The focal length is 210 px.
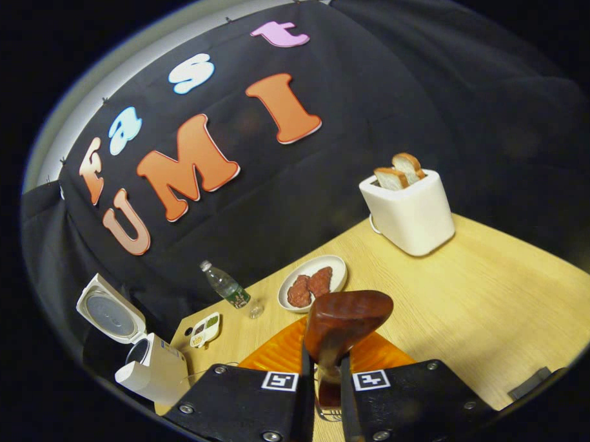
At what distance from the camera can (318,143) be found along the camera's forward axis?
632 millimetres

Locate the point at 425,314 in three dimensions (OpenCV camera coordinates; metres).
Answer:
(0.191, 0.163, 0.234)

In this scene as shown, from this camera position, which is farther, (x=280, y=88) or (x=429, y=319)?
(x=280, y=88)

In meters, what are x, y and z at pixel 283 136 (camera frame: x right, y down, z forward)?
(-0.046, -0.314, 0.629)

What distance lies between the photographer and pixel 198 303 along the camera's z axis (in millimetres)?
902

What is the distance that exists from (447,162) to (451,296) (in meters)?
0.64

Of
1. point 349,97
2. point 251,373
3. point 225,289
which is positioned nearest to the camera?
point 251,373

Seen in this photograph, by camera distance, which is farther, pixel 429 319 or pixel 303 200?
pixel 303 200

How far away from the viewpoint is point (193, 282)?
833 mm

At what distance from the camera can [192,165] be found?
0.64 metres

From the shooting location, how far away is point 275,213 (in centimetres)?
71.3

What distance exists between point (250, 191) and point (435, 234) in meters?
0.57

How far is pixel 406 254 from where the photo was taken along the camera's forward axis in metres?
0.39

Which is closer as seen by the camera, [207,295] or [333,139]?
[333,139]

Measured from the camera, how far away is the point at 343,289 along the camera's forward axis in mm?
418

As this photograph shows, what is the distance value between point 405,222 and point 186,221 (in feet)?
2.40

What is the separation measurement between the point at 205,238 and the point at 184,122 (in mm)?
503

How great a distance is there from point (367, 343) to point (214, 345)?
0.60 m

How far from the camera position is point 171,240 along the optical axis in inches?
29.45

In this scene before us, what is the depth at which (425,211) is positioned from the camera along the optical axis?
0.984 feet

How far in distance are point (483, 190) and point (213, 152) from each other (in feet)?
3.36

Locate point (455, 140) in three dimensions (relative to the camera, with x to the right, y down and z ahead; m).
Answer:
(0.591, -0.360, 0.543)

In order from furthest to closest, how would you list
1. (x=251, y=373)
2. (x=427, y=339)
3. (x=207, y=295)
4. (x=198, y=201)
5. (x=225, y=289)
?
(x=207, y=295)
(x=198, y=201)
(x=225, y=289)
(x=427, y=339)
(x=251, y=373)
